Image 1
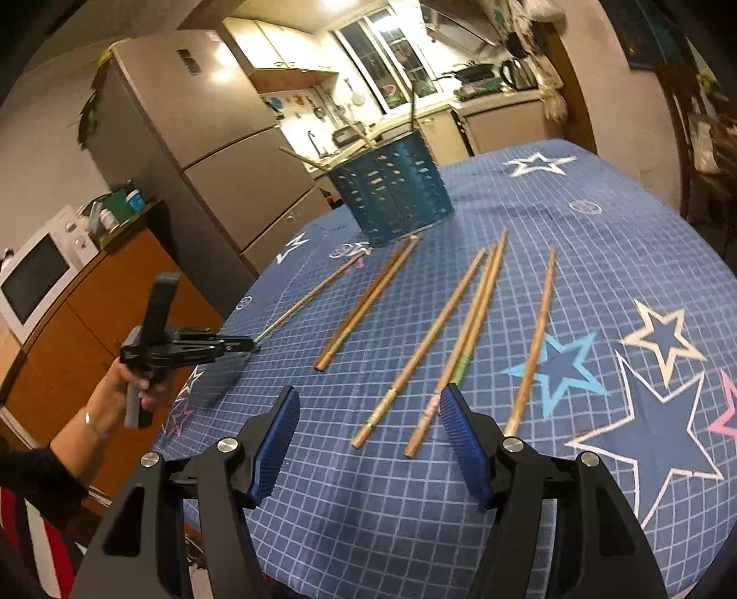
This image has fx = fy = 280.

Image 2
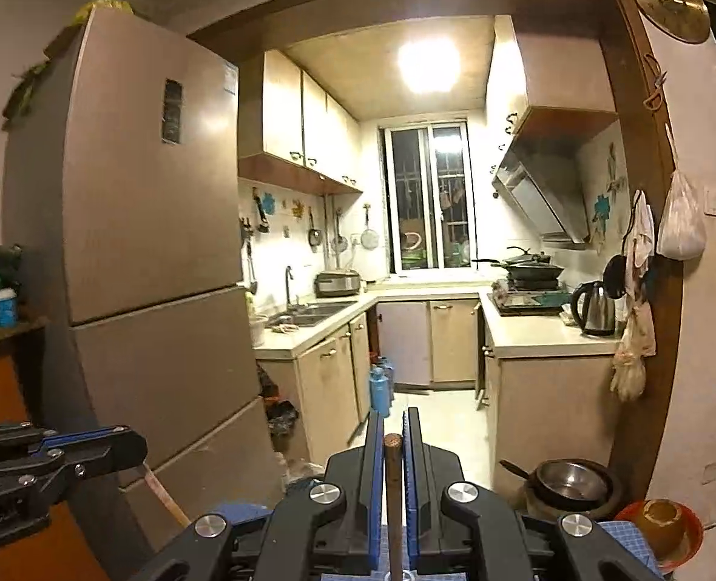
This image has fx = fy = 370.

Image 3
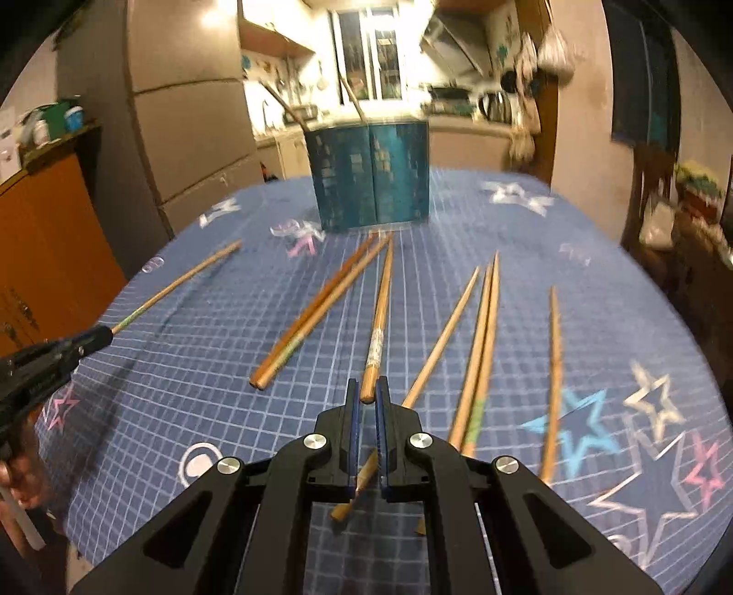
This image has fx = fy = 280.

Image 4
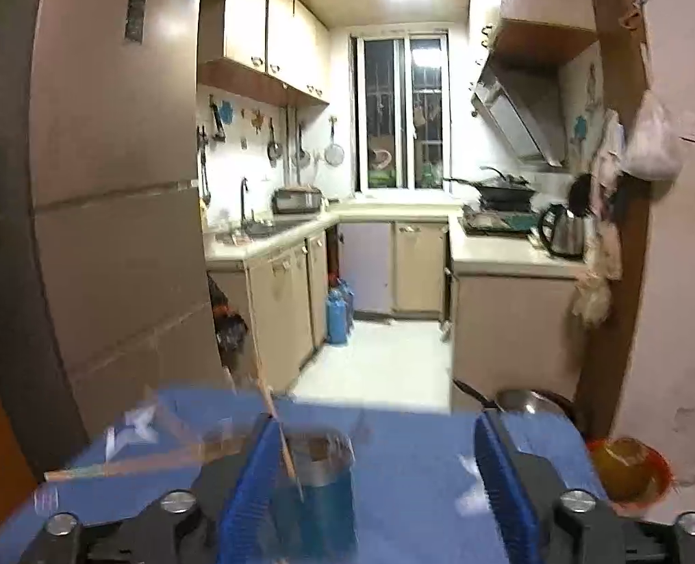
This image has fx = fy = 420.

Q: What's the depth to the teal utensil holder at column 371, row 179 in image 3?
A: About 12.0 inches.
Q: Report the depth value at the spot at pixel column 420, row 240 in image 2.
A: About 129.7 inches.
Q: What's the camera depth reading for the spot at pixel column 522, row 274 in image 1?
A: About 9.2 inches.
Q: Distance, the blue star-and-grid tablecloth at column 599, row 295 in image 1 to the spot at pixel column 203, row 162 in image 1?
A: About 39.7 inches.
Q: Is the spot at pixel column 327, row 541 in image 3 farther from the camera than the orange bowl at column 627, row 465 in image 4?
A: No.
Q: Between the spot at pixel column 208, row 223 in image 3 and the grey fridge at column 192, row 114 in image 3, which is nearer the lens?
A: The spot at pixel column 208, row 223 in image 3.
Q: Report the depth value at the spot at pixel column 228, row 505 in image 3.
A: About 1.8 inches.
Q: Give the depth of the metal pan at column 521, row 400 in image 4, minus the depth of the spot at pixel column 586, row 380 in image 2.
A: 9.4 inches.
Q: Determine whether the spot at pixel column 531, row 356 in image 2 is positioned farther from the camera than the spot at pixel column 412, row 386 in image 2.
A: No.
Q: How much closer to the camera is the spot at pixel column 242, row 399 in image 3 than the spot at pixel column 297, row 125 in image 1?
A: 78.4 inches.
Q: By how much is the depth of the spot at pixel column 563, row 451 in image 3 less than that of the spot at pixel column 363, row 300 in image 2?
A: 100.8 inches.
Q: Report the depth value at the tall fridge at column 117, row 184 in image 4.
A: About 33.4 inches.
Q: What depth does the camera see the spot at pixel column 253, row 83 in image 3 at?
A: About 67.0 inches.
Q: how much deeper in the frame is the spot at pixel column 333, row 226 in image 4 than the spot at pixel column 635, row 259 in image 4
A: About 76.6 inches.
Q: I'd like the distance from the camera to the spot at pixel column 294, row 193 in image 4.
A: About 118.9 inches.
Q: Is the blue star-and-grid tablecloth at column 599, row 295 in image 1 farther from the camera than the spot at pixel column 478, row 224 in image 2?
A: No.
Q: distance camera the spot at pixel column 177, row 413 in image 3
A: About 6.6 inches.
